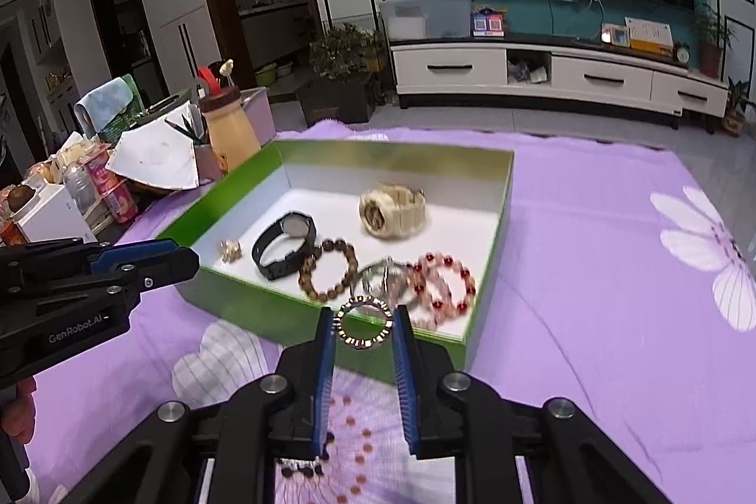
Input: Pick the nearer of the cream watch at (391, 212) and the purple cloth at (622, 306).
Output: purple cloth
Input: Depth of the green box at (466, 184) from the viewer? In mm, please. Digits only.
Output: 328
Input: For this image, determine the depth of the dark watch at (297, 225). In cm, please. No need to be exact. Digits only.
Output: 35
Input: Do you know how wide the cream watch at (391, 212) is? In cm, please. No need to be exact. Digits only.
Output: 6
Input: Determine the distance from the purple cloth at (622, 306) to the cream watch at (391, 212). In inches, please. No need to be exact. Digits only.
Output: 9
